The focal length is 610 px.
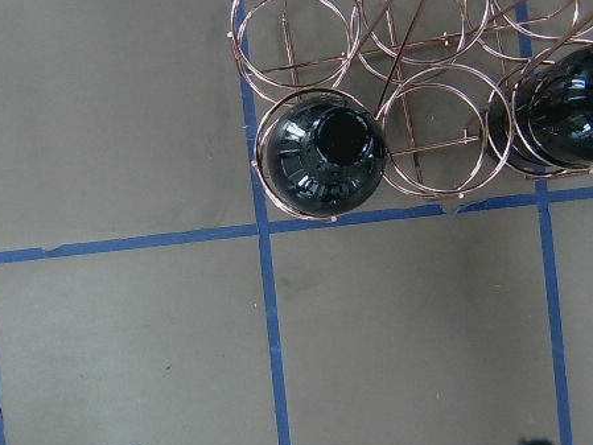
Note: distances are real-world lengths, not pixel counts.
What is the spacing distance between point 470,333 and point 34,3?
18.36 inches

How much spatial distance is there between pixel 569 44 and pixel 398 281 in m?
0.247

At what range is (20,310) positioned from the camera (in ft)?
1.704

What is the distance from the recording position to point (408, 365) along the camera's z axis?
1.707 feet

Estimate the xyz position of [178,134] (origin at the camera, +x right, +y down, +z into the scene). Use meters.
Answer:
(-0.100, -0.075, 0.519)

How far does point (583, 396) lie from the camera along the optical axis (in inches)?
20.48

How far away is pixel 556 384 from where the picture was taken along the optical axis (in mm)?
520

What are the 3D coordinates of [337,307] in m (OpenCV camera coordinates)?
(0.035, 0.072, 0.520)

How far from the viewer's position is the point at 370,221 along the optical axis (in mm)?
520

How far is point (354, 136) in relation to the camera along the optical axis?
0.869 ft

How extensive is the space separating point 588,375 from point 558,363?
0.028 m

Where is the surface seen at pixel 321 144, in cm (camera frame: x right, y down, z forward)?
(1.1, -3.4, 26.5)

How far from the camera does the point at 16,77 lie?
1.701ft

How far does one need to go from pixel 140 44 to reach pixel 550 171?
13.68 inches

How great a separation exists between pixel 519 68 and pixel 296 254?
24.0 cm

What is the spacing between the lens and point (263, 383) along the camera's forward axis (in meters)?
0.520

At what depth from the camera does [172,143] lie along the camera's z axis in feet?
1.704

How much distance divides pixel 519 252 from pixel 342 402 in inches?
7.74
